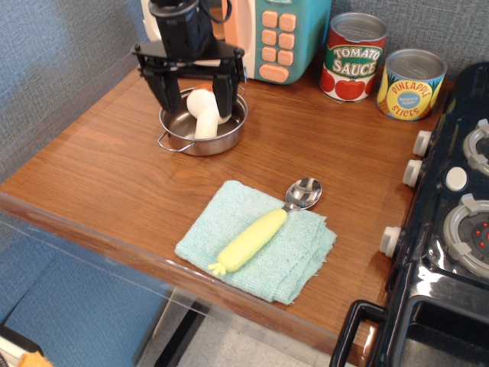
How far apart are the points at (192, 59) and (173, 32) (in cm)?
2.7
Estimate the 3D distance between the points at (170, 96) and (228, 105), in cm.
6.0
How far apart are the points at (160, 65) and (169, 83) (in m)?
0.021
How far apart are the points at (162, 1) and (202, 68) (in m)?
0.070
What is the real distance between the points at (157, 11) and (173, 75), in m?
0.070
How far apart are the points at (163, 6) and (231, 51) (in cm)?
6.5
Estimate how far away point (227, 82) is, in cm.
39.4
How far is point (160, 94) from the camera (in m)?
0.425
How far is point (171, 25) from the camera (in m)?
0.367
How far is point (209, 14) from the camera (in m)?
0.400
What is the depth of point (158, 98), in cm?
43.0
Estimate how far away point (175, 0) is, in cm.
35.0
